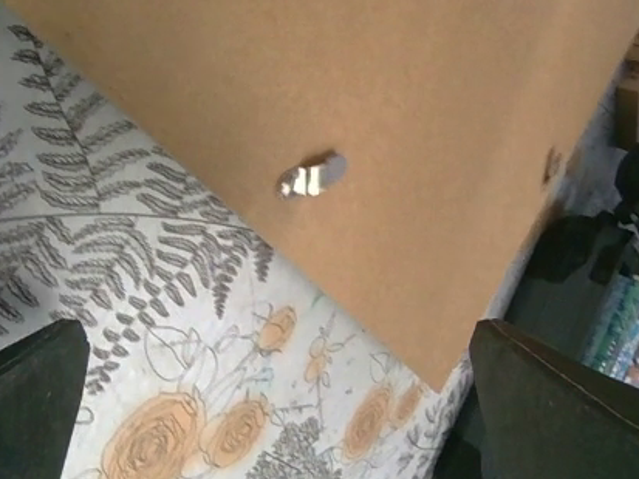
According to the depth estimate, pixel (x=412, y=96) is 21 centimeters from the camera.
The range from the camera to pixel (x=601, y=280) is 41 centimeters.
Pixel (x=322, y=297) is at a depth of 25 centimeters.
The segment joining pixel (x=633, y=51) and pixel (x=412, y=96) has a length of 29 centimeters.
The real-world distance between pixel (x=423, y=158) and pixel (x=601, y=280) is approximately 22 centimeters.
